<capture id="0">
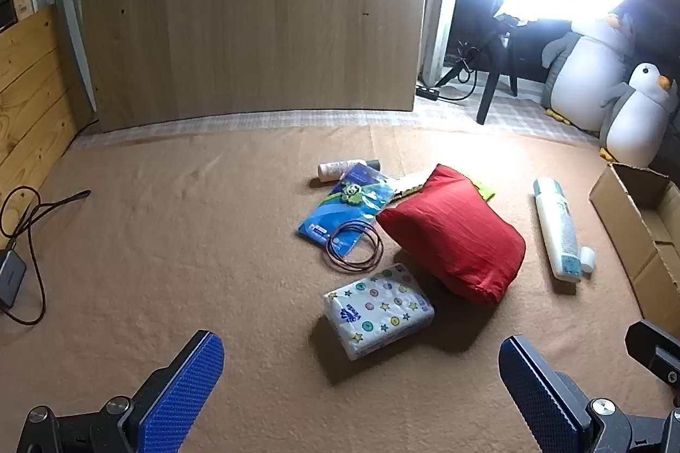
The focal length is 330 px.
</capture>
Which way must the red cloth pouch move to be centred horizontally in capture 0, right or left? left
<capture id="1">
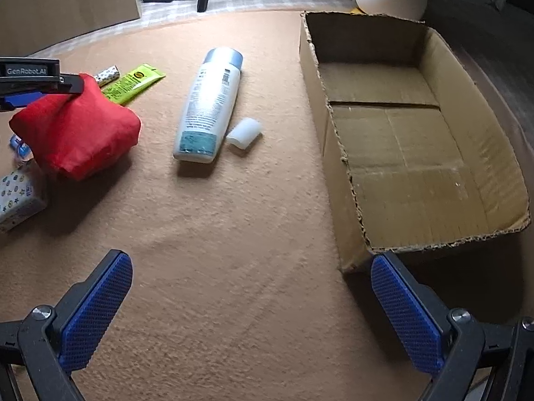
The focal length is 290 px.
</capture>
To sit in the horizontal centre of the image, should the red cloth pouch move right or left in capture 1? right
